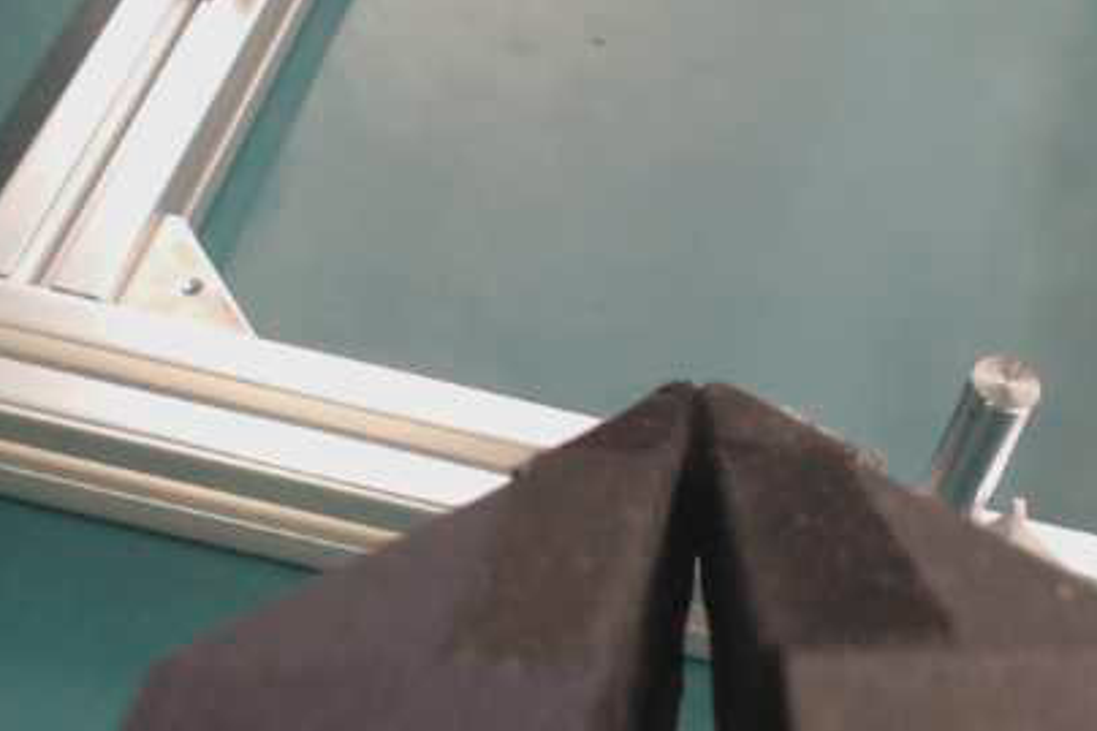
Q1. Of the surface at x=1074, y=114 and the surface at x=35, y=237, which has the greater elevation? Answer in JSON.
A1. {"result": "surface at x=35, y=237"}

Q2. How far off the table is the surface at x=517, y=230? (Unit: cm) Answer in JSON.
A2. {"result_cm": 0}

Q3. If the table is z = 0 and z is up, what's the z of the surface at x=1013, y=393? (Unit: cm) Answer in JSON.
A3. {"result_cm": 8}

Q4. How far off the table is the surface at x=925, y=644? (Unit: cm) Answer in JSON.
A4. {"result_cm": 22}

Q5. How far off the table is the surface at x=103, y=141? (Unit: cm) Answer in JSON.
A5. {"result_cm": 2}

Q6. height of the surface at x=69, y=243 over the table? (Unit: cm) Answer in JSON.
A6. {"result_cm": 2}

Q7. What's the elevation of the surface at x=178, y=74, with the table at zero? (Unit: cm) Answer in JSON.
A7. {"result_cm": 2}

